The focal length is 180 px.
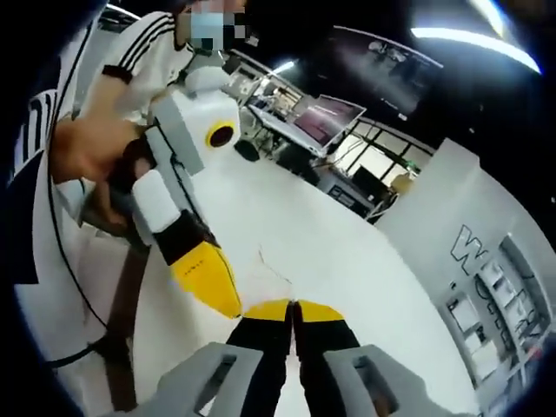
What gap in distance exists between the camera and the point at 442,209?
2026 millimetres

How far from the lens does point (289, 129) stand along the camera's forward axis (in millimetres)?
651

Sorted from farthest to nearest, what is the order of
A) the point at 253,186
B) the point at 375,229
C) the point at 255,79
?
the point at 255,79 > the point at 375,229 > the point at 253,186

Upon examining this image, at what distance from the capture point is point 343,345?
5.9 centimetres

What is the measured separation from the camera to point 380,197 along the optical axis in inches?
103.76

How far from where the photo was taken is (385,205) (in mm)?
2627

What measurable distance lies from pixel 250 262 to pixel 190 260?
0.136 m

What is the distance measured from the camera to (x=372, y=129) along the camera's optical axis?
4214mm

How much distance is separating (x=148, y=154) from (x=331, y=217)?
55.4 centimetres

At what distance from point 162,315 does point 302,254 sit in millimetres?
244

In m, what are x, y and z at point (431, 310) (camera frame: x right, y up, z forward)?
(0.703, -0.466, 0.611)

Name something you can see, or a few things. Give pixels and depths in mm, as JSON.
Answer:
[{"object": "monitor", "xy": [326, 117], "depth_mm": 674}]

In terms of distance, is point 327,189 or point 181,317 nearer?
point 181,317

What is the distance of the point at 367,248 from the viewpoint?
1.984ft

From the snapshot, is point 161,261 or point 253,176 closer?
point 161,261

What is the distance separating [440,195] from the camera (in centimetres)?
207.7

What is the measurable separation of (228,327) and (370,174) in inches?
157.79

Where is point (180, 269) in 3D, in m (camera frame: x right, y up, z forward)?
(-0.060, -0.029, 0.085)
